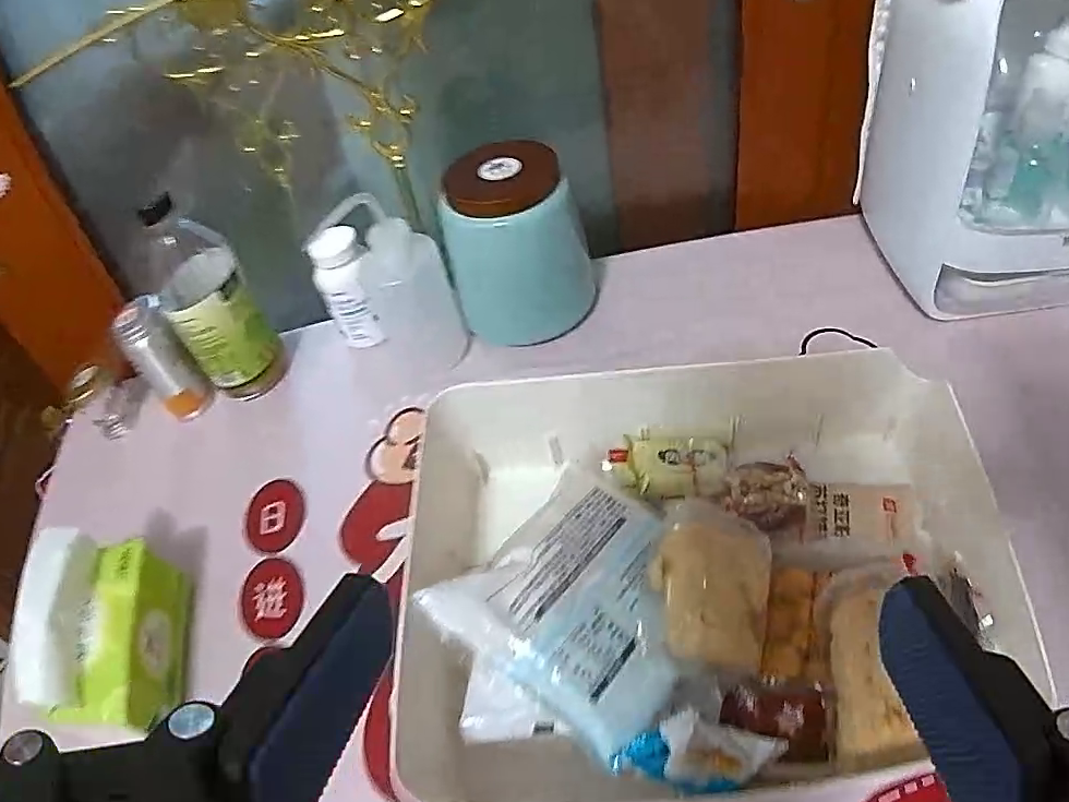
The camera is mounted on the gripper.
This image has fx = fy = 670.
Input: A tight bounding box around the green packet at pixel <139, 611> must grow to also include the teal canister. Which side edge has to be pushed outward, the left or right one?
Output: right
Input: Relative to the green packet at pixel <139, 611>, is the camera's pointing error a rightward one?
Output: yes
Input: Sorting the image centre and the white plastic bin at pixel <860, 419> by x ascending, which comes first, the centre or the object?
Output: the centre
